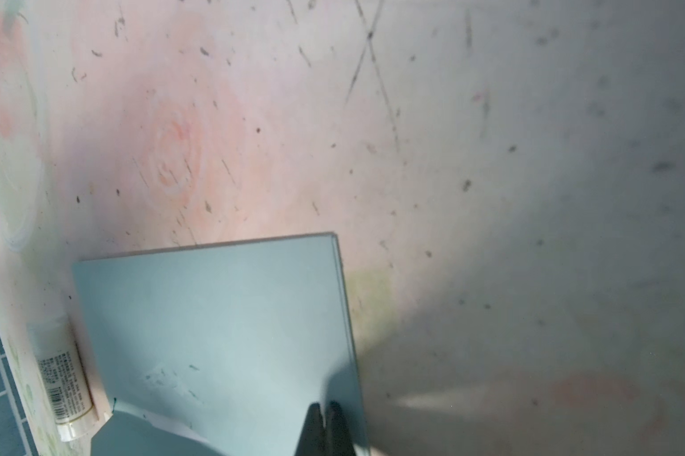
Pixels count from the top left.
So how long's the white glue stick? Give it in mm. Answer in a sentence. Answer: At its longest, the white glue stick measures roughly 94 millimetres.
